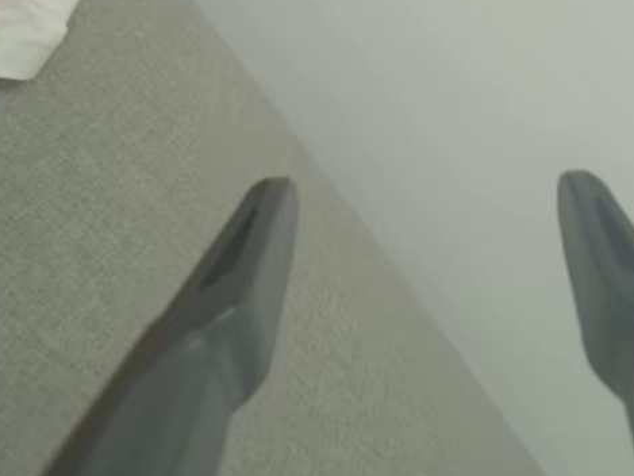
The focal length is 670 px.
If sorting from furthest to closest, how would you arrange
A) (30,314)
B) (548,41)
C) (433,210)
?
(433,210)
(548,41)
(30,314)

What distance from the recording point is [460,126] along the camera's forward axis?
2.094 feet

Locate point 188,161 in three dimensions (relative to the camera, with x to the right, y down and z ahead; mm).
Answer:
(-60, -38, 337)

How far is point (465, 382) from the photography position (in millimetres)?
512

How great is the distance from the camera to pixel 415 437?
0.402 m

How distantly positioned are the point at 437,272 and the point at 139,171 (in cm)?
48.3

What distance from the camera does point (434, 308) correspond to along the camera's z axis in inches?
29.97

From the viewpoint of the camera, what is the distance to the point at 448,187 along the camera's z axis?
677mm

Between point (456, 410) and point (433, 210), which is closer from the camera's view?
point (456, 410)

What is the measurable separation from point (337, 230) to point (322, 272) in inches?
1.97

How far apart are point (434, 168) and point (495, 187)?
0.067m

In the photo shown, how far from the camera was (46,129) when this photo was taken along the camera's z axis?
0.892 ft

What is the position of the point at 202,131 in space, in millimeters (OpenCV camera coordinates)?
(-58, -56, 360)

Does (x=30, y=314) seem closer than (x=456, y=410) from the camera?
Yes

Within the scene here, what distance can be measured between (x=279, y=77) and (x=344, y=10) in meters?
0.094

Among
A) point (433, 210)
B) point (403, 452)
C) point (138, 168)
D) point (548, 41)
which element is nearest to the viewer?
point (138, 168)

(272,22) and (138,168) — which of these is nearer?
(138,168)

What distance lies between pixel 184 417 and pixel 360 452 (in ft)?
0.948

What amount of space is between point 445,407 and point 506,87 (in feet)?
1.034

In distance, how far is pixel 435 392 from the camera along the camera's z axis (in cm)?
45.4

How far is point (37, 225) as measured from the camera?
25.1cm

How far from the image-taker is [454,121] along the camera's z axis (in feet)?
2.092

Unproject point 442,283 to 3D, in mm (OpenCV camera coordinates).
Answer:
(141, 51, 742)
